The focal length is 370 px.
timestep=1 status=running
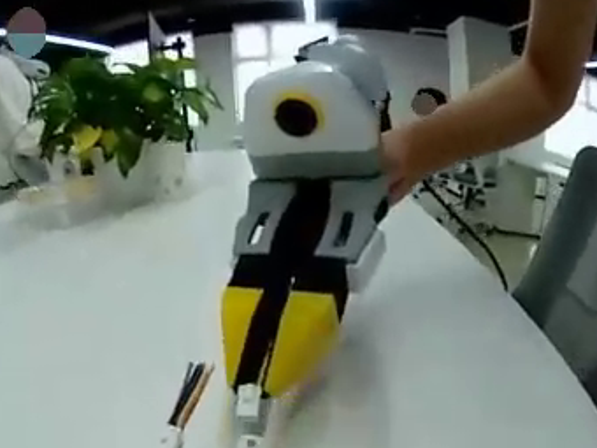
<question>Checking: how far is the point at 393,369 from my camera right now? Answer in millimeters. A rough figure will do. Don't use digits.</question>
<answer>Two hundred fourteen millimetres</answer>
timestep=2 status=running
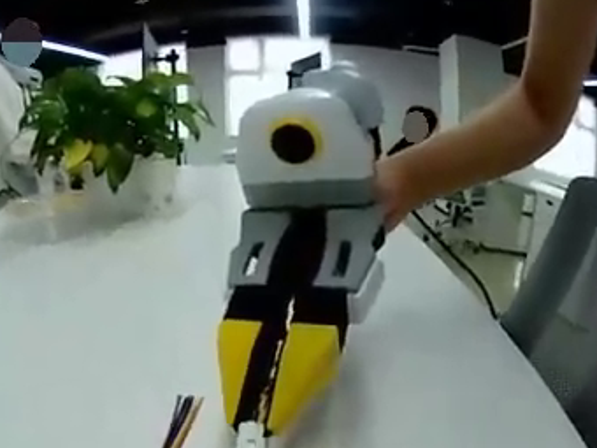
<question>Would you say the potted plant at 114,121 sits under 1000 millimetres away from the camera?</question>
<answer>Yes</answer>
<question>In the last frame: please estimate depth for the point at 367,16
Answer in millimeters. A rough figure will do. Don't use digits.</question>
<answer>Four thousand five hundred seventy-four millimetres</answer>
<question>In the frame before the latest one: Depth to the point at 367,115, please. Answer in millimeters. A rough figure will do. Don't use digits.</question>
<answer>One hundred ninety-four millimetres</answer>
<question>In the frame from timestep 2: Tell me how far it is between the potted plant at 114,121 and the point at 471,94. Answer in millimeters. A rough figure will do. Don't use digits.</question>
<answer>Four thousand nine hundred ninety-four millimetres</answer>
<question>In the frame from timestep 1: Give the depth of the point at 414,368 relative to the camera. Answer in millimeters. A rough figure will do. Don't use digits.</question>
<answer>Two hundred fifteen millimetres</answer>
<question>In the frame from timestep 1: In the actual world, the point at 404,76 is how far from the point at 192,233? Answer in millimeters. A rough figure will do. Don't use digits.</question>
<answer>Five thousand four hundred forty-six millimetres</answer>
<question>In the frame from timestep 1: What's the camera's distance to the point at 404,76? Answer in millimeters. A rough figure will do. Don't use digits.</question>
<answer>Five thousand one hundred fifteen millimetres</answer>
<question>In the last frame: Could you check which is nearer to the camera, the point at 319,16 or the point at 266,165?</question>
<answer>The point at 266,165</answer>
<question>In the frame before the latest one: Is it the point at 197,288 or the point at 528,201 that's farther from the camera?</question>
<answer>The point at 528,201</answer>
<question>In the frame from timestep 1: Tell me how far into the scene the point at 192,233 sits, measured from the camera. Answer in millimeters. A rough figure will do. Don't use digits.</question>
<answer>Four hundred eighty-seven millimetres</answer>
